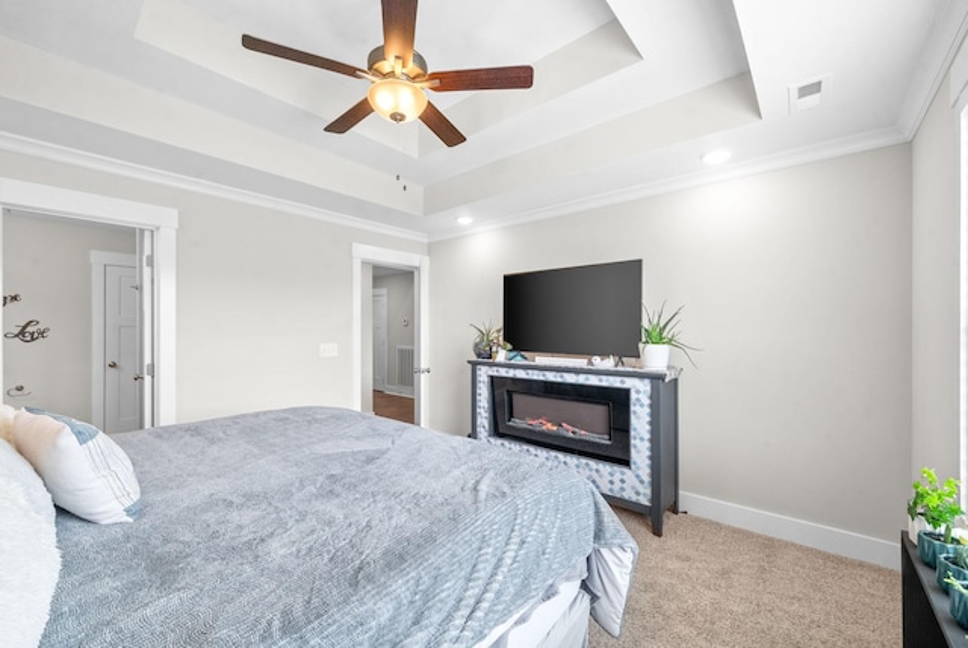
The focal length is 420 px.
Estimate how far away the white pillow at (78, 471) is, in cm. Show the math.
Opposite edges: (2, 435), (139, 486)
True size ≈ 37.2 cm
Apparent size = √((139 − 2)² + (486 − 435)²) = 146 px
Distance = focal length × true size / apparent size = 420 × 37.2 / 146 = 107.0 cm
